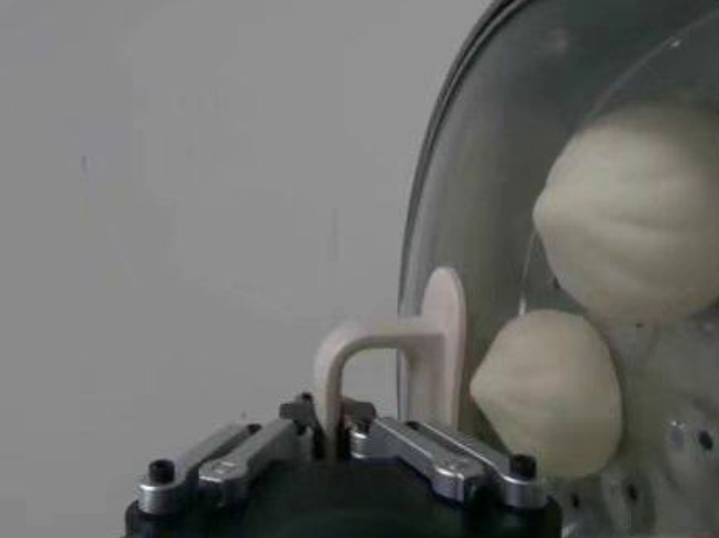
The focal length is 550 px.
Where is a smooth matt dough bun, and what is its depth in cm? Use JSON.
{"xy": [643, 207], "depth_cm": 16.8}
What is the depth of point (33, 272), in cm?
47.9
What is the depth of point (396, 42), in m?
0.477
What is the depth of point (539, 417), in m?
0.235
